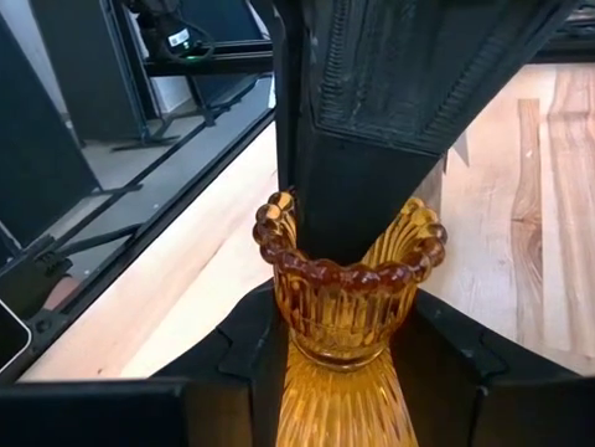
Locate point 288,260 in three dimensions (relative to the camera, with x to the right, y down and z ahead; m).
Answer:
(-0.002, 0.007, 0.081)

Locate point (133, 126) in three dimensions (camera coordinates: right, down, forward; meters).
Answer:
(-0.913, -0.542, 2.245)

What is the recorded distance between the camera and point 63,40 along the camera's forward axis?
202.4 centimetres

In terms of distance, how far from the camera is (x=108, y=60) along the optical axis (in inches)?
80.51

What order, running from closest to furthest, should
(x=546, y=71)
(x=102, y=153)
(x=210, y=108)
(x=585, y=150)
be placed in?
(x=585, y=150) → (x=546, y=71) → (x=102, y=153) → (x=210, y=108)

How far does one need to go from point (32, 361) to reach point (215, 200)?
0.477 feet

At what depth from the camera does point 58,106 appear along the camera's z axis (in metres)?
2.21

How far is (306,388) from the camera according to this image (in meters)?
0.10

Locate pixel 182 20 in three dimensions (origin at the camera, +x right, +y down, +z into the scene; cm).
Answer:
(-15.2, -26.9, 53.2)

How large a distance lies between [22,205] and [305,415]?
1.88m

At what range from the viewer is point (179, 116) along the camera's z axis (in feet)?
8.12

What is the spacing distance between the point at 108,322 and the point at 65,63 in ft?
7.72

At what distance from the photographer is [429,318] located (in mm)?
78

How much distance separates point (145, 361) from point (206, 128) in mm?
2259

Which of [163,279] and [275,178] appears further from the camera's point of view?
[275,178]

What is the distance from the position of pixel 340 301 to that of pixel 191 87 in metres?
2.62

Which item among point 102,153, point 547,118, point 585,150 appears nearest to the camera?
point 585,150

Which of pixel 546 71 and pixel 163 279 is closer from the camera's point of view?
pixel 163 279

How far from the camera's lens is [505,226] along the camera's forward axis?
0.735 ft

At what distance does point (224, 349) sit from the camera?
0.07 metres

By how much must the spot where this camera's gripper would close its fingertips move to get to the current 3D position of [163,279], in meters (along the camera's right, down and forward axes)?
(-0.092, 0.015, 0.130)

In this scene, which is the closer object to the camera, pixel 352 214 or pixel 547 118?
pixel 352 214

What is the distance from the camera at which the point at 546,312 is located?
17.7 cm

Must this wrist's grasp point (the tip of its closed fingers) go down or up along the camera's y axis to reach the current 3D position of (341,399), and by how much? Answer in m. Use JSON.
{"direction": "down", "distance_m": 0.025}

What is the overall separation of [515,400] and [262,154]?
30.2 centimetres

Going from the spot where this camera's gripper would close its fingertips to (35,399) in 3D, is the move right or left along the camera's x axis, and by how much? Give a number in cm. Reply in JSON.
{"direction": "left", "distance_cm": 3.5}

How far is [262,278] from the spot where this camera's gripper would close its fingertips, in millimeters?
121
